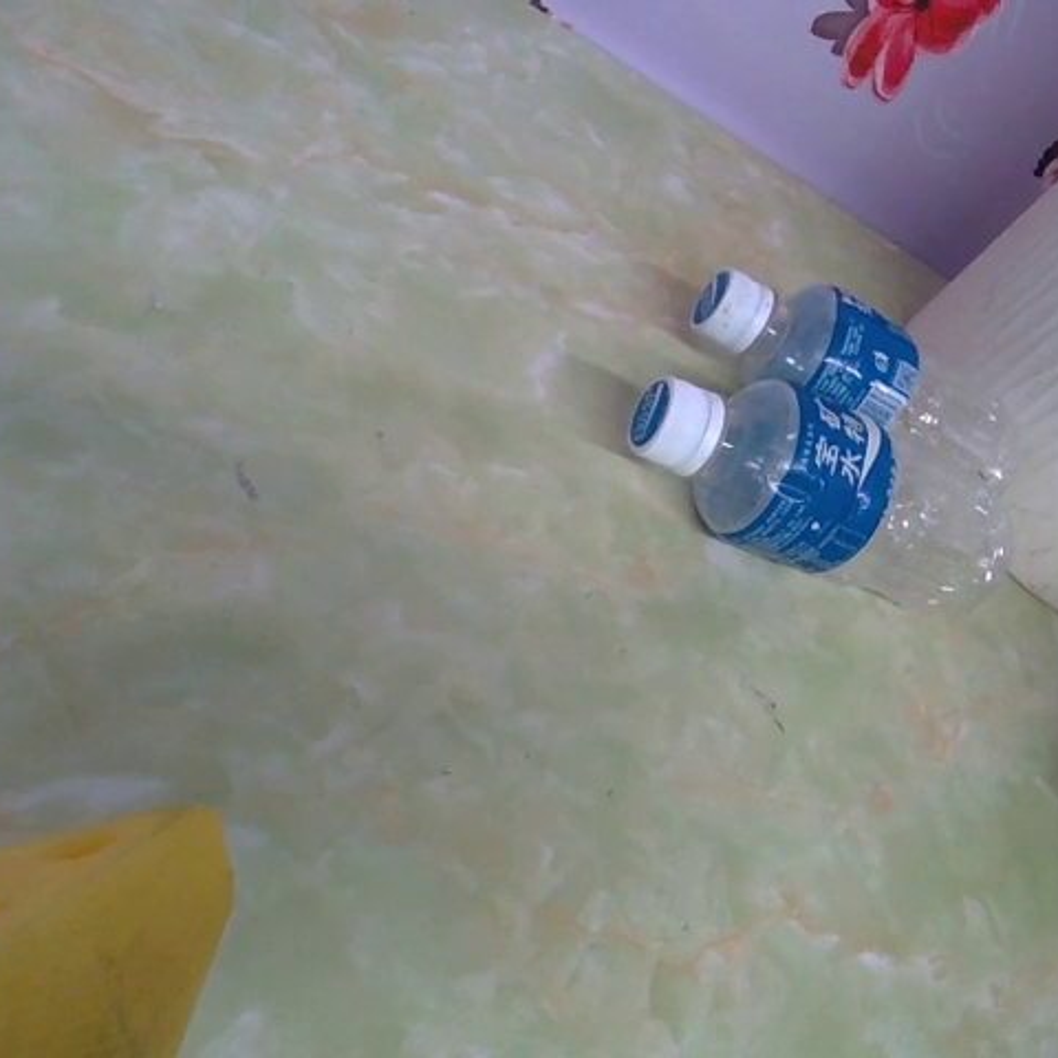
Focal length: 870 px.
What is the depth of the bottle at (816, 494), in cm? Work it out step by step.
Real size ≈ 5.9 cm
Edges: (789, 565), (849, 413)
Size in the image = √((849 - 789)² + (565 - 413)²) = 163 px
Distance from the camera = focal length · real size / size in the image = 870 · 5.9 / 163 = 31.5 cm
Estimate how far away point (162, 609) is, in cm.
20.9
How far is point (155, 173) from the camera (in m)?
0.269
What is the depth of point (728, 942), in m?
0.254
